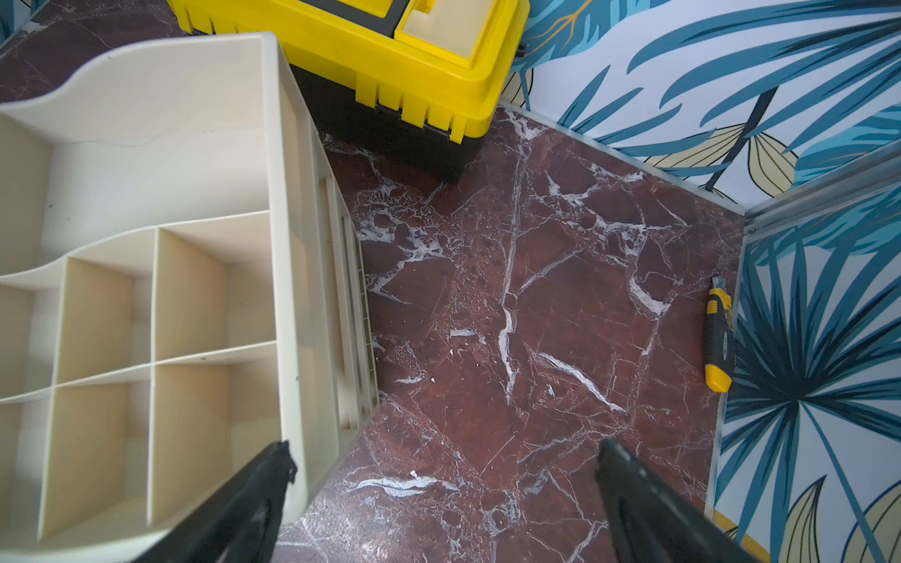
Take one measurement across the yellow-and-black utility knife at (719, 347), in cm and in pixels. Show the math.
True size ≈ 16.1 cm
Edge pixels: (719, 276), (719, 393)
Size in pixels = 393 - 276 = 117 px
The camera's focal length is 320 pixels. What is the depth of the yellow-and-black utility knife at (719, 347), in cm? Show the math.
Distance from the camera = focal length * true size / size in pixels = 320 * 16.1 / 117 = 44.0 cm
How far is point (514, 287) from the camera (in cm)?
44.2
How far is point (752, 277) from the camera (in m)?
0.522
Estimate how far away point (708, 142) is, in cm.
46.8
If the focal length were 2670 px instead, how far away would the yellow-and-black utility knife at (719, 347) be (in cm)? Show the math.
Distance from the camera = focal length * true size / size in pixels = 2670 * 16.1 / 117 = 367.4 cm
